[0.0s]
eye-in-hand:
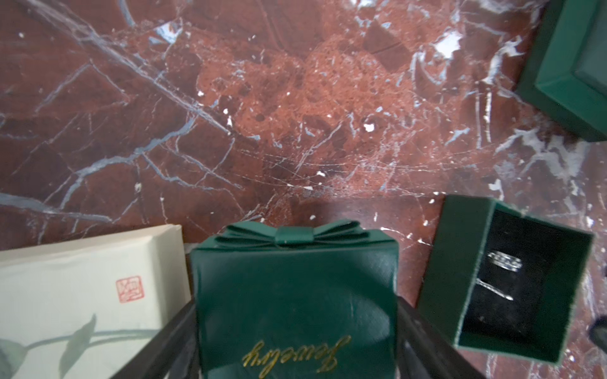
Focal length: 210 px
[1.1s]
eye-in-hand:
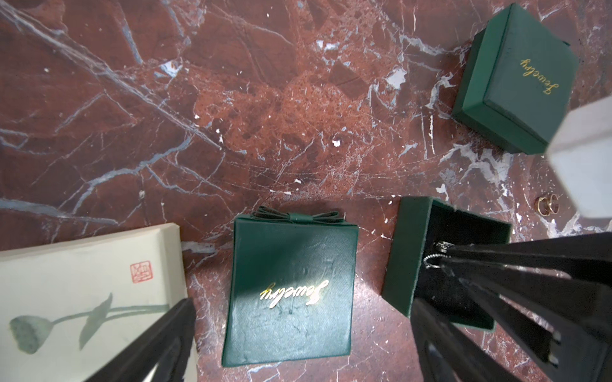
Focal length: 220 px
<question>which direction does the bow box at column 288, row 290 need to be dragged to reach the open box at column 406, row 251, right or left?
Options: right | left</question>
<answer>right</answer>
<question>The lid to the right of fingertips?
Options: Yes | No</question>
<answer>Yes</answer>
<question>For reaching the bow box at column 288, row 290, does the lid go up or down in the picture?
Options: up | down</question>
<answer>down</answer>
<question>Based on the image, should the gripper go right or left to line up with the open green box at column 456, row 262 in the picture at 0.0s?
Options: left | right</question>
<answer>right</answer>
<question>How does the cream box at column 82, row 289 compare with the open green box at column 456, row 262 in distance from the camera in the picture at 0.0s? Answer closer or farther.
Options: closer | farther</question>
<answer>closer</answer>
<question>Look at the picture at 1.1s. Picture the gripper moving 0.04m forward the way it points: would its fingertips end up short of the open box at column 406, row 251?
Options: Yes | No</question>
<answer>Yes</answer>
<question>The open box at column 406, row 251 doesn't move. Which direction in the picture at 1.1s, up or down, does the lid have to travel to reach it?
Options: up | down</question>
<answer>down</answer>
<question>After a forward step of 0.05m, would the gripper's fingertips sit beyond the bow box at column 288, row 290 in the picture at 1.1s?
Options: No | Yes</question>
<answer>Yes</answer>
